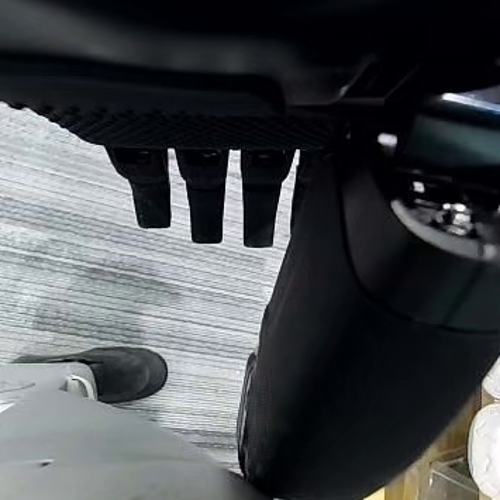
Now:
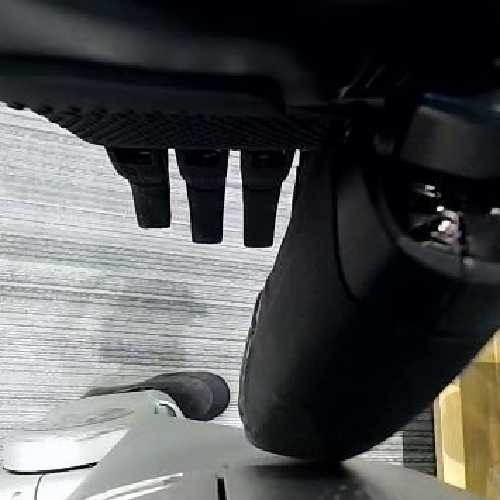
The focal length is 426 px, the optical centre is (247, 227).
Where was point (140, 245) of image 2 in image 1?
[89, 212]
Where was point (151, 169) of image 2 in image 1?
on the gripper
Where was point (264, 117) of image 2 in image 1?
on the gripper
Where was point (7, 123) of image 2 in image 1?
out of view
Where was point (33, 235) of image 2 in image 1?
out of view
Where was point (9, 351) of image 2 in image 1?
out of view
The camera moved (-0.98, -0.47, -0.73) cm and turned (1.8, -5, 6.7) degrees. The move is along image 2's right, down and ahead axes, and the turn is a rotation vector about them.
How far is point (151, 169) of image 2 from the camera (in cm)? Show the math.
In image 1: it moves with the camera, so can't triangulate
Depth: about 13.9 cm
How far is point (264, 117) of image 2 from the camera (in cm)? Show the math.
In image 1: it moves with the camera, so can't triangulate
Depth: about 6.6 cm
